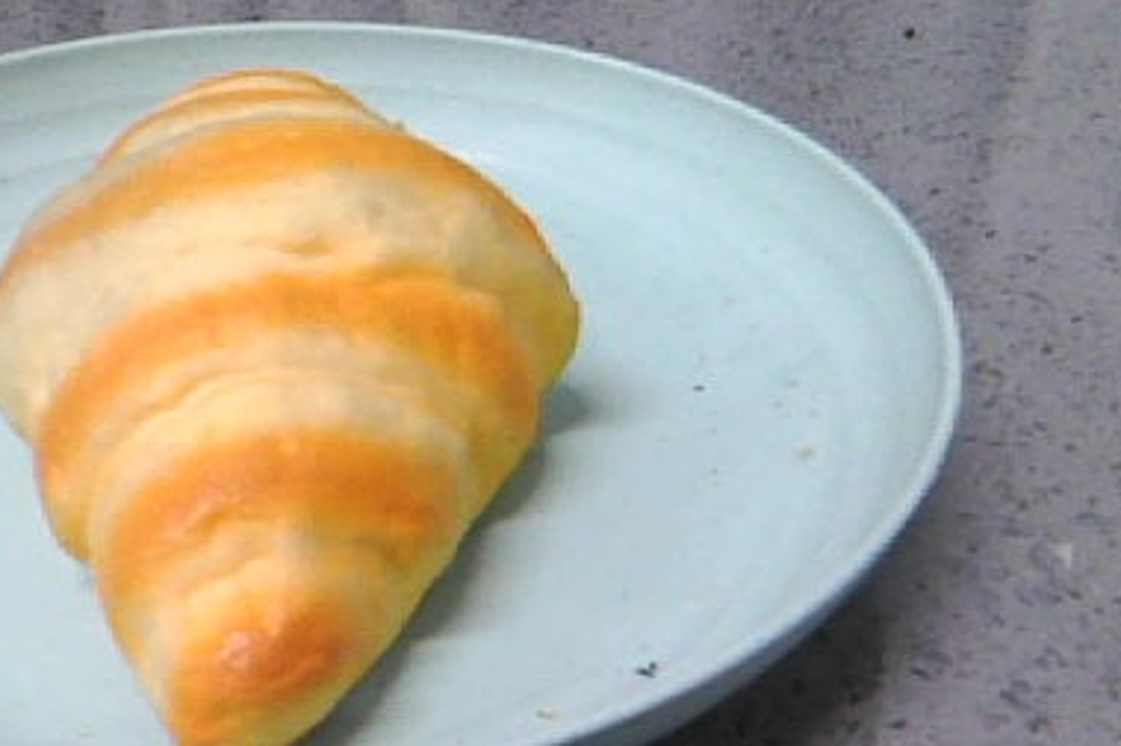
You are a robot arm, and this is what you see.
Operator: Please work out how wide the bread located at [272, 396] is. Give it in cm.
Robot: Approximately 7.6 centimeters
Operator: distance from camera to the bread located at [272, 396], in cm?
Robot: Approximately 17.6 centimeters
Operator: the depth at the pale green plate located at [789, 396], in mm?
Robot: Approximately 228 millimeters
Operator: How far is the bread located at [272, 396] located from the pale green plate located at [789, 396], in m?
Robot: Approximately 0.091 meters
